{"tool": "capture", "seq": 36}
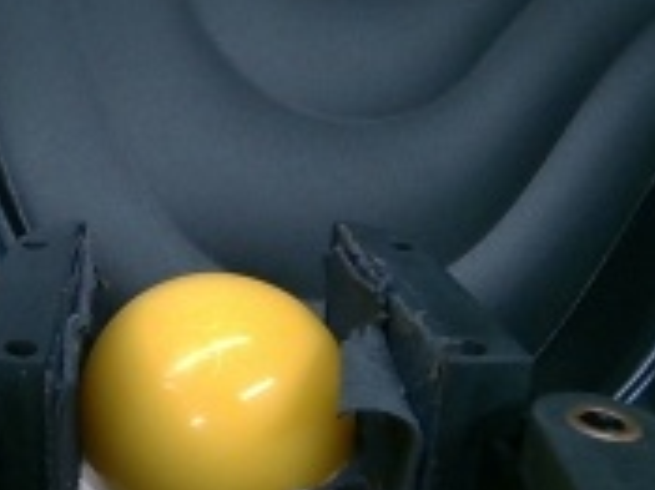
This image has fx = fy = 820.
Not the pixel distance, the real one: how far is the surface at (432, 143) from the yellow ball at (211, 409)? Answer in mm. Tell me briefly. approx 92 mm
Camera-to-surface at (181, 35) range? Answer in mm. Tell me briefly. I'd estimate 152 mm.
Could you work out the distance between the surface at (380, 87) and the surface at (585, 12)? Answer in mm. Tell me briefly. 43 mm or so.
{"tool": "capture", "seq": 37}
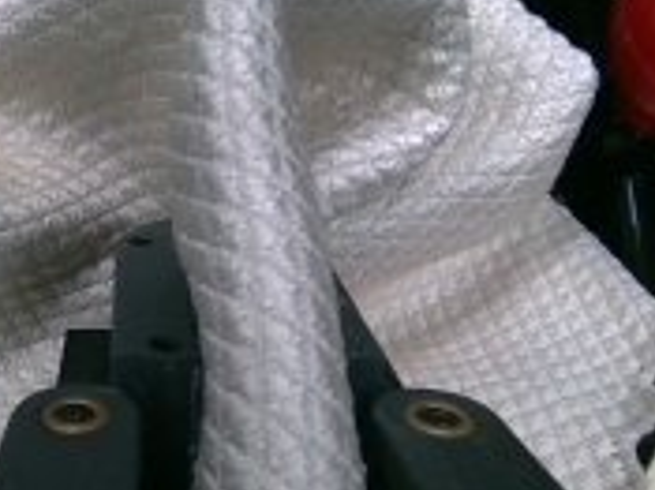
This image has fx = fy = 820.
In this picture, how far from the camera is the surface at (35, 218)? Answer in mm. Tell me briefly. I'd estimate 135 mm.
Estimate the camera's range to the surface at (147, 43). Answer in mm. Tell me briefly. That's 115 mm.
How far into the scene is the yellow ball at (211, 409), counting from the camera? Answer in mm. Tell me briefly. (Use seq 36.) It's roughly 85 mm from the lens.
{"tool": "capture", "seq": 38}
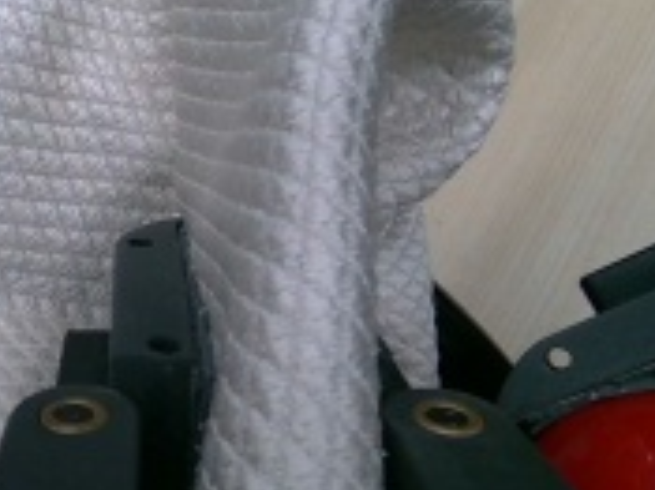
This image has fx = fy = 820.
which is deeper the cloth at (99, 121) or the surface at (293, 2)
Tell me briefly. Farther: the cloth at (99, 121)
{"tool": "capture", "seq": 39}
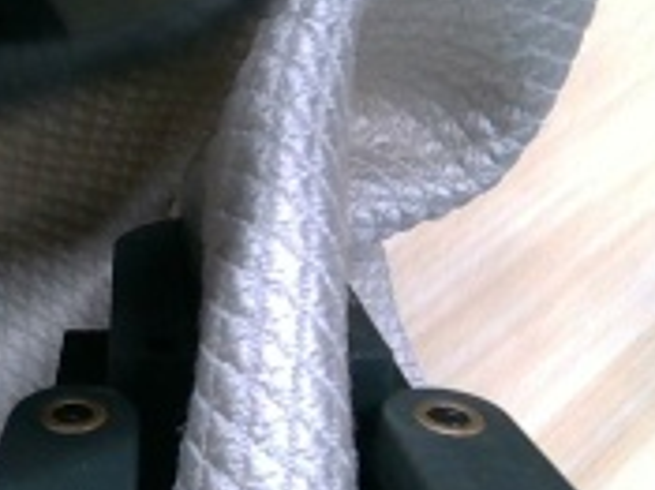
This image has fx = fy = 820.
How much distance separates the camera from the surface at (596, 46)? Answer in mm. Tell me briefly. Close to 216 mm.
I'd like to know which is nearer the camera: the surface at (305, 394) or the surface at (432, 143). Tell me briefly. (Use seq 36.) I'd say the surface at (305, 394).
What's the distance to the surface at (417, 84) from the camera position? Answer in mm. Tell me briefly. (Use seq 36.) Roughly 165 mm.
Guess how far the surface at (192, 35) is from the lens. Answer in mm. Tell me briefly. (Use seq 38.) It's roughly 141 mm from the lens.
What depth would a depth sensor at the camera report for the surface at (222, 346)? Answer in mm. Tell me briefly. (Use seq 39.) Roughly 75 mm.
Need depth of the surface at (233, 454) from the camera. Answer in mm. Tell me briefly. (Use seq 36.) 84 mm.
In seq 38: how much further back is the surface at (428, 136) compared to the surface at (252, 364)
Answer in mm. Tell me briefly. Something like 87 mm.
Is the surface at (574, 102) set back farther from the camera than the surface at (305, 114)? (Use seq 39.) yep
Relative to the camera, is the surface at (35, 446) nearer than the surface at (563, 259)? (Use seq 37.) yep
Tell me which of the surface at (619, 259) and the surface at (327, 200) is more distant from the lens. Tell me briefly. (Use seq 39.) It's the surface at (619, 259).
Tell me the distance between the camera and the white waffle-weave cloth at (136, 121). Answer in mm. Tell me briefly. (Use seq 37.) 130 mm, roughly.
